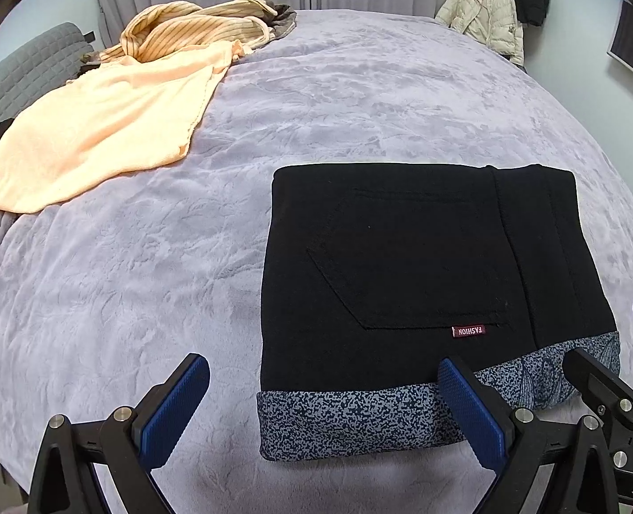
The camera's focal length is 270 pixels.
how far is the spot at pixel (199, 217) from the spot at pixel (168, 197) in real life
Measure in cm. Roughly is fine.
6 cm.
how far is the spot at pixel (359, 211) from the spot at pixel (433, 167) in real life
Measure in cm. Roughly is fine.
8 cm.
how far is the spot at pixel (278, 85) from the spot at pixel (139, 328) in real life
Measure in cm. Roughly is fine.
39 cm.
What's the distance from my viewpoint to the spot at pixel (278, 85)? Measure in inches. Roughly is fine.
15 in.
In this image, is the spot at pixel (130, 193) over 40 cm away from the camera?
No.
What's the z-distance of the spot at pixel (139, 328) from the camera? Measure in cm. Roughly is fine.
19 cm.
